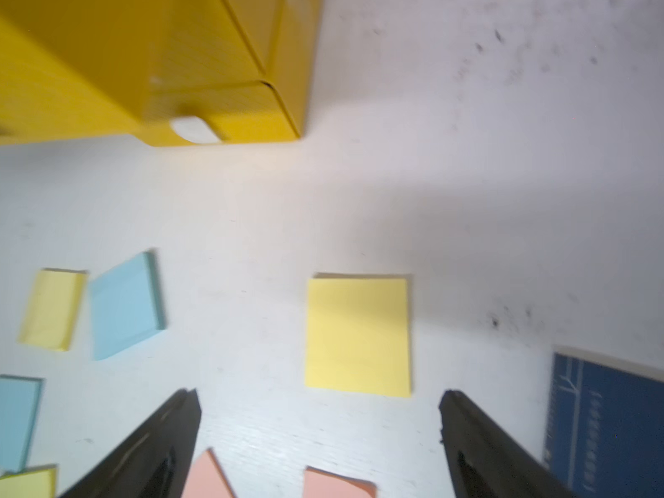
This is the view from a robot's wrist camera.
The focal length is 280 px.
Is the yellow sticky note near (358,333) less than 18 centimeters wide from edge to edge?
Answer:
yes
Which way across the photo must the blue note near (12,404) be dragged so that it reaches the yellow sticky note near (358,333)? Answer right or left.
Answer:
right
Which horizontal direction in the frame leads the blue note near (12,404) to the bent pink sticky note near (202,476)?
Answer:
right
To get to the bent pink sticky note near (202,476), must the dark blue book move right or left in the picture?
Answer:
left
